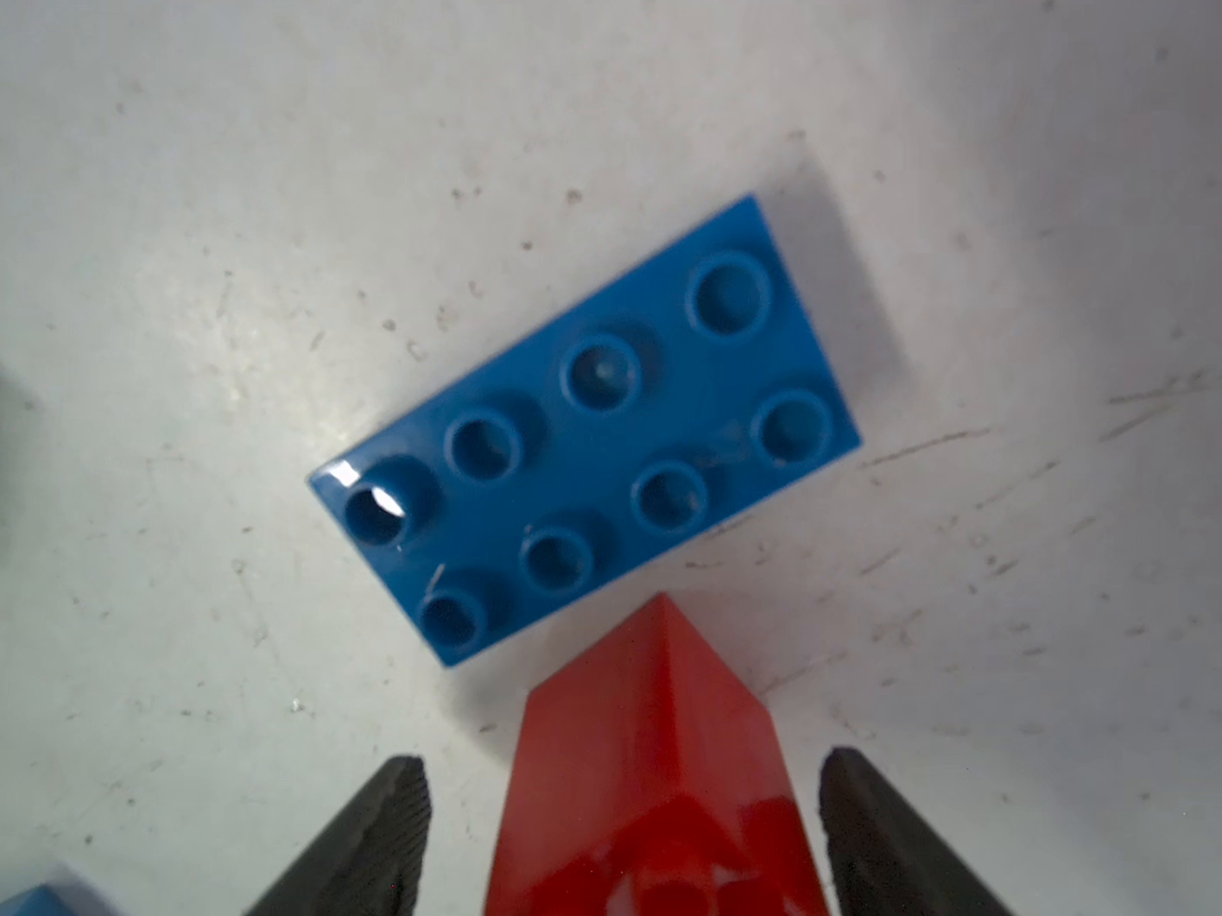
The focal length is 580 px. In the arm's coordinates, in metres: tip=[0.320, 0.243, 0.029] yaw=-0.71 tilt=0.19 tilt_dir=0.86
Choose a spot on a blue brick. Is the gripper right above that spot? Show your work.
Blue brick: pixel (663, 404)
Going straight down, the gripper lands at: (620, 787)
Gap right in the image ≈ 0.005 m
Gap up in the image ≈ 0.062 m
Image right, in the arm's axes = (cos(yaw), sin(yaw)) = (cos(-0.71), sin(-0.71)) = (0.758, -0.652)
Image up, in the arm's axes = (-sin(yaw), cos(yaw)) = (0.652, 0.758)
Move = gap right · image right + gap up · image up = 0.005 · (0.758, -0.652) + 0.062 · (0.652, 0.758) = (0.044, 0.044) m
New position = tip + move = (0.320, 0.243) + (0.044, 0.044) = (0.364, 0.287) m
Distance to move = √(0.044² + 0.044²) = 0.062 m
Lined up (within 0.02 m)? 0.062 ≥ 0.02, so no
